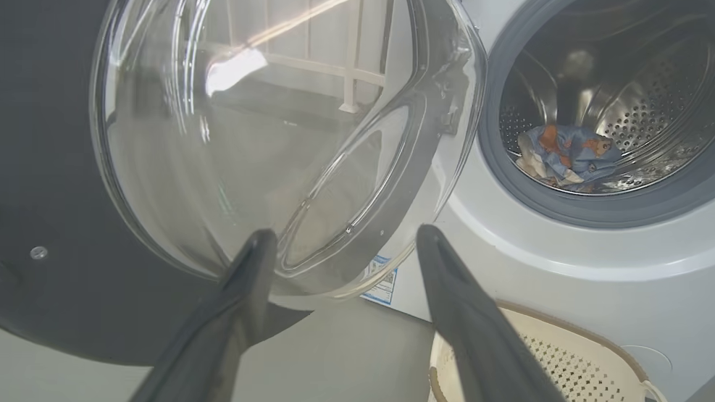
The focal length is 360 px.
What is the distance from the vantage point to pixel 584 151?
54.1 centimetres

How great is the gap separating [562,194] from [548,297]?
0.507 ft

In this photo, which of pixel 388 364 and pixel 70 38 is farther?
pixel 388 364

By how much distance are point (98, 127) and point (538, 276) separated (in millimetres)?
548

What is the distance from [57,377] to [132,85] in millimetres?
593

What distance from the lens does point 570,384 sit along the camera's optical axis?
553 mm

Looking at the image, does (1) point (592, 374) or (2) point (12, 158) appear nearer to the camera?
(2) point (12, 158)

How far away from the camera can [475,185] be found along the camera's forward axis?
500 millimetres

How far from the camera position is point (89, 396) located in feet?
1.66

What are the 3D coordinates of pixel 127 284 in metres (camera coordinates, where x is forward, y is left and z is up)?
(0.201, 0.131, -0.048)

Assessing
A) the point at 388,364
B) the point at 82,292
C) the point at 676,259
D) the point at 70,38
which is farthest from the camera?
the point at 388,364

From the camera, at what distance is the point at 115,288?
200 mm

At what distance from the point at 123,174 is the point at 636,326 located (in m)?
0.64

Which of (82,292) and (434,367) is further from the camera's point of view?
(434,367)

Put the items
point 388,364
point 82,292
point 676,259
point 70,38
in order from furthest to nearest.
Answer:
1. point 388,364
2. point 676,259
3. point 82,292
4. point 70,38

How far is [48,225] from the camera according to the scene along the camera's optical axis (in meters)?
0.17

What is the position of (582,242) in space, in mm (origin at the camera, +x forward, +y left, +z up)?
(491, -312, -57)

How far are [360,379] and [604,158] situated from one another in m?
0.51

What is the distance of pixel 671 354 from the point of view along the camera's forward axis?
1.647 ft

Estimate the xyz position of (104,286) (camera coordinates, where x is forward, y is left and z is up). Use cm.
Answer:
(19.7, 14.1, -4.8)

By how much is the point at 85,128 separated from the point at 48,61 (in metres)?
0.03

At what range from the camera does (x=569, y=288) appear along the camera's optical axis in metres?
0.51

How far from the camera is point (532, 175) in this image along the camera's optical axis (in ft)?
1.86
